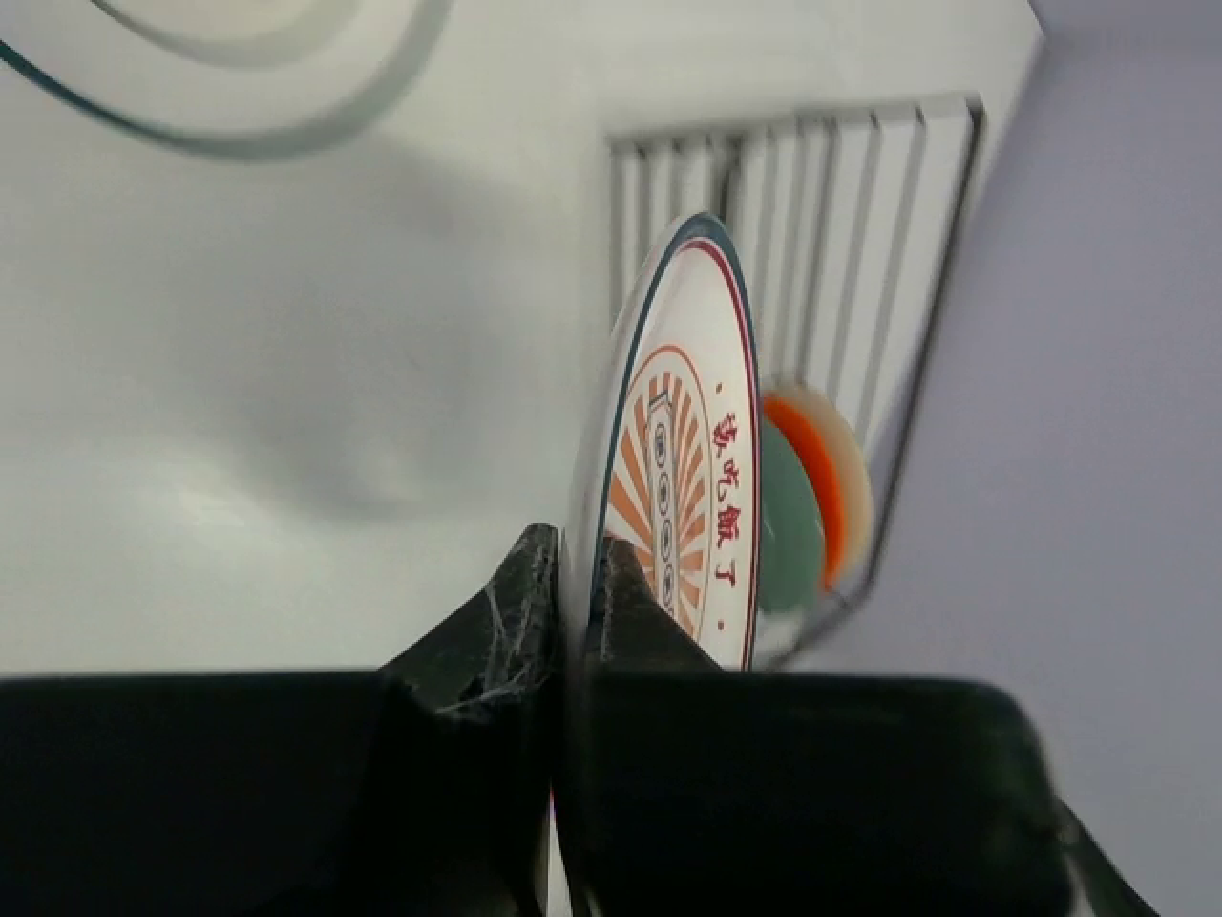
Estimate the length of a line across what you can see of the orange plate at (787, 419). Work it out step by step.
Physical size ≈ 11.7 cm
Edge pixels: (785, 400), (841, 562)
Size in the image = √((841 - 785)² + (562 - 400)²) = 171 px
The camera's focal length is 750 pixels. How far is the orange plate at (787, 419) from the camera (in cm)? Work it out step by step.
Depth = focal length × physical size / size in the image = 750 × 11.7 / 171 = 51.3 cm
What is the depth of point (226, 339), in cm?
30.8
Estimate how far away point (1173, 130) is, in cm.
69.1
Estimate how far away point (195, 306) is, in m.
0.29
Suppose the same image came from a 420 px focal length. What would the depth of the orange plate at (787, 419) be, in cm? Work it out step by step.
Depth = focal length × physical size / size in the image = 420 × 11.7 / 171 = 28.7 cm
